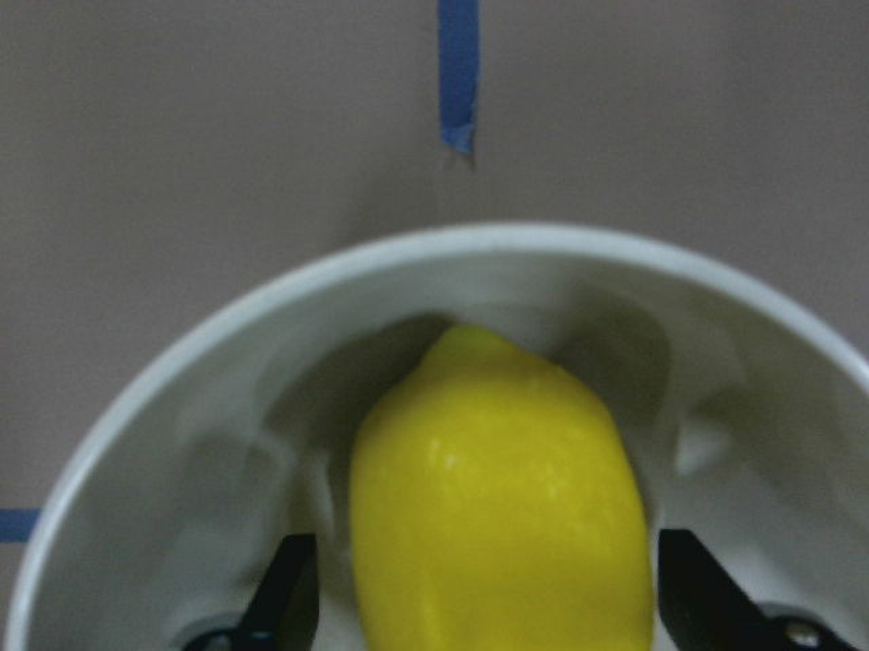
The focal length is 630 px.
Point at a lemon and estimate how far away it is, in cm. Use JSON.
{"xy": [498, 522], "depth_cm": 10.8}
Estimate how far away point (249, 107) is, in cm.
15.9
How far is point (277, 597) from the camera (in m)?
0.122
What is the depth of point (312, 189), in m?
0.161
